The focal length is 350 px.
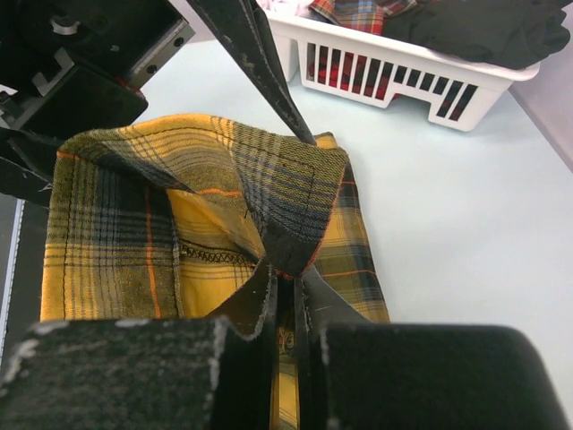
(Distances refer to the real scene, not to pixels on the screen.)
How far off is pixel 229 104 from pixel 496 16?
16.11 inches

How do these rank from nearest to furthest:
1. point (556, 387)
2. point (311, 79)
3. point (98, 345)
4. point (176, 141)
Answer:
point (98, 345) → point (176, 141) → point (556, 387) → point (311, 79)

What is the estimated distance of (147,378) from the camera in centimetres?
3.1

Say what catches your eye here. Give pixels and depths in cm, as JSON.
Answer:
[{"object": "cloth", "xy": [269, 188], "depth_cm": 10.5}, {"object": "basket", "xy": [395, 75], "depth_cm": 52.3}]

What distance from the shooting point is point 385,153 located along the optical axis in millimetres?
560

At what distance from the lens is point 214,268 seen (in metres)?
0.177

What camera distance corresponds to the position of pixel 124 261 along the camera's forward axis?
0.471 ft

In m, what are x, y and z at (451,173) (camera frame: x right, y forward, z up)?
(0.250, 0.541, 0.061)

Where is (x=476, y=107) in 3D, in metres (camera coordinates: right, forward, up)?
(0.275, 0.515, 0.155)

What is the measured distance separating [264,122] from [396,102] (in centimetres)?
23.3

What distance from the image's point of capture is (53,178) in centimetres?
14.1

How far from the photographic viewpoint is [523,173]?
0.543m

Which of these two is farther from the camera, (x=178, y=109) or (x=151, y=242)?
(x=178, y=109)

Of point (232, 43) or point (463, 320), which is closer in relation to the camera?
point (232, 43)

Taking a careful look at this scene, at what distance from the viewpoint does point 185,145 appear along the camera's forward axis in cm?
12.6

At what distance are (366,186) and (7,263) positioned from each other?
0.516 m

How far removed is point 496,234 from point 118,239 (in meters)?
0.501

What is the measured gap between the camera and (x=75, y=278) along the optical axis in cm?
12.6
